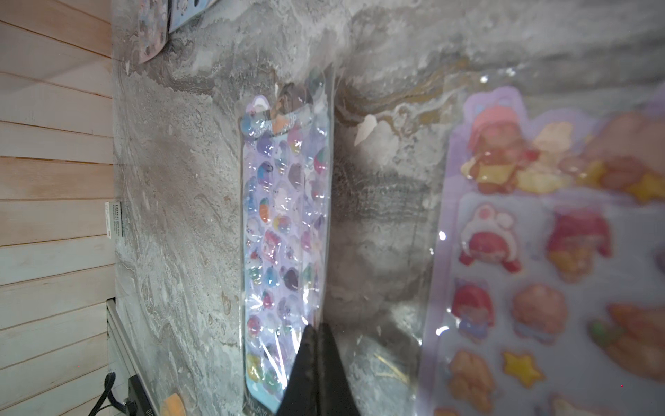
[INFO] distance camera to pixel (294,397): 6cm.
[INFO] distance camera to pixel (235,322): 17cm.
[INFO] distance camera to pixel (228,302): 18cm.
